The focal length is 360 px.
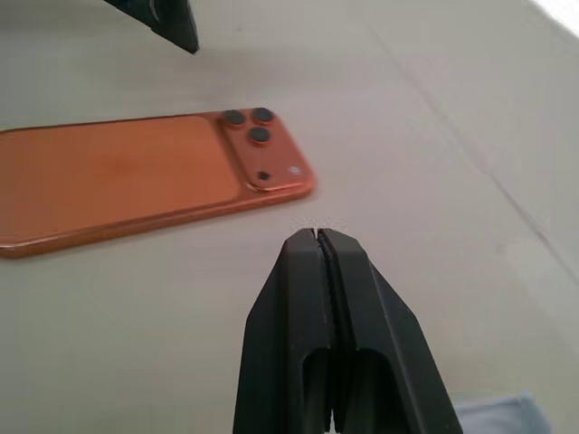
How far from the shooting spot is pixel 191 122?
0.220 m

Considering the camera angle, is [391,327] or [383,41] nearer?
[391,327]

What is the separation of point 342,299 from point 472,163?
250 mm

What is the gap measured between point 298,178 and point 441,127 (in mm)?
156

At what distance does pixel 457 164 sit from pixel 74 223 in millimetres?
252

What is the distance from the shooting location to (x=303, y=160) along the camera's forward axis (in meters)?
0.216

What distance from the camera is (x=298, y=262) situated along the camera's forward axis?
0.244ft

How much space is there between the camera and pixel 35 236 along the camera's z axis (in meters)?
0.157

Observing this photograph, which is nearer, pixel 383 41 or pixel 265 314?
pixel 265 314

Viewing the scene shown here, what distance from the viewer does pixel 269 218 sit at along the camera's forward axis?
0.653 ft

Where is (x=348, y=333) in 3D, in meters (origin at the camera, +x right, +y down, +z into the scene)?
(0.011, 0.020, 0.060)

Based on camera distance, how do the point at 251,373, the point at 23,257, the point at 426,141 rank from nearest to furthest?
the point at 251,373 → the point at 23,257 → the point at 426,141

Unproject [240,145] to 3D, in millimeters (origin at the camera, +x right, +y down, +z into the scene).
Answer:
(-27, -43, 215)

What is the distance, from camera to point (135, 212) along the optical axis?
0.571ft

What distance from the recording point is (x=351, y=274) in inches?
2.77

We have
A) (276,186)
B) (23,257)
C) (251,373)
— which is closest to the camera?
(251,373)

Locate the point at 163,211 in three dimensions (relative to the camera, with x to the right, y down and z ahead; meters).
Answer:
(-0.061, -0.003, 0.179)

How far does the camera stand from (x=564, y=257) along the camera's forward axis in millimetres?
229

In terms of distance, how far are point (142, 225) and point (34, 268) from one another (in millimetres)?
48

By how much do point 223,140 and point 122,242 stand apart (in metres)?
0.084

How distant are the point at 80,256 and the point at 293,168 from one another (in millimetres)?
120

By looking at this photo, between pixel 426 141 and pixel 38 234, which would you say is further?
pixel 426 141

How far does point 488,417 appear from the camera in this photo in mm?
152
